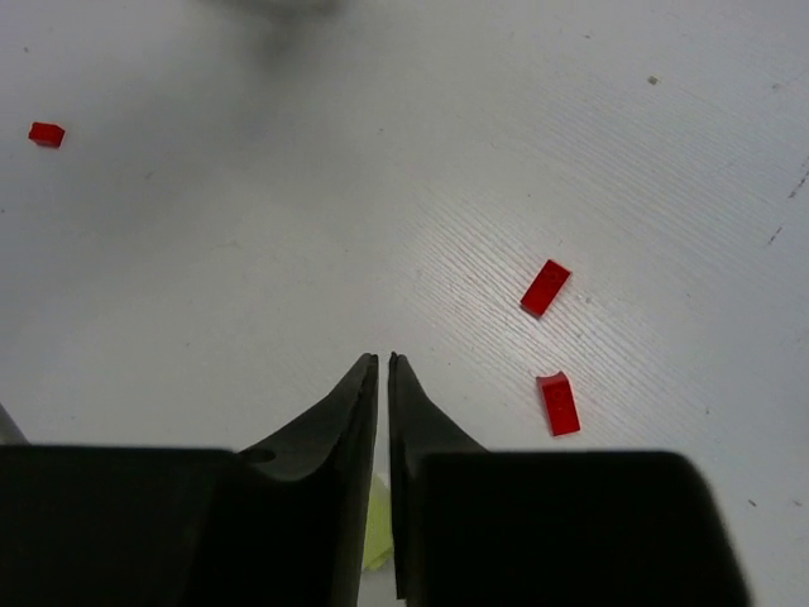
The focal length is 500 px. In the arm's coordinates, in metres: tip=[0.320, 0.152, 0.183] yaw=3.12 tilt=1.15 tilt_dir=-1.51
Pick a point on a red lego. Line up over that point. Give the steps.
Red lego: pixel (554, 386)
Spot straight below the gripper: (442, 406)
Offset right in the picture ~ 0.067 m
Offset up in the picture ~ 0.009 m
Picture right, in the arm's axes = (cos(yaw), sin(yaw)) = (cos(3.12), sin(3.12)) = (-1.000, 0.022)
Picture up, in the arm's axes = (-sin(yaw), cos(yaw)) = (-0.022, -1.000)
Move = offset right * picture right + offset up * picture up = 0.067 * (-1.000, 0.022) + 0.009 * (-0.022, -1.000) = (-0.067, -0.008) m
Target = tip + move = (0.320, 0.152) + (-0.067, -0.008) = (0.253, 0.144) m
Length of the move = sqrt((-0.067)**2 + (-0.008)**2) = 0.067 m
Lined up to begin with (within 0.02 m)? 0.067 >= 0.02, so no
